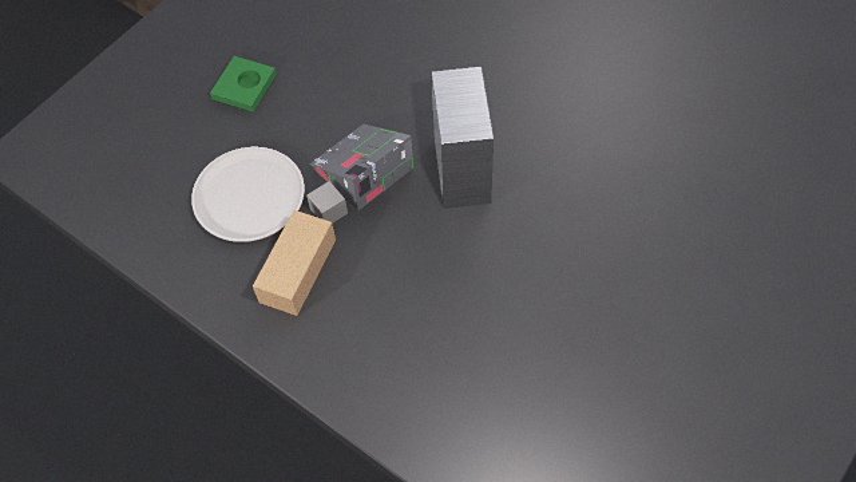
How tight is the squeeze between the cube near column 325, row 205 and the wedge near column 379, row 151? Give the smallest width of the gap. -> 0.8 centimeters.
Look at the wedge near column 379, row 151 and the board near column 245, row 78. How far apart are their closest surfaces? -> 11.2 centimeters.
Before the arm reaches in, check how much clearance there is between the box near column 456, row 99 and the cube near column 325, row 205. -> 11.3 centimeters.
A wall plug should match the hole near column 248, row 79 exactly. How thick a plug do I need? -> 3.0 centimeters.
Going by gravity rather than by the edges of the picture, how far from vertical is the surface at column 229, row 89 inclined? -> 90 degrees.
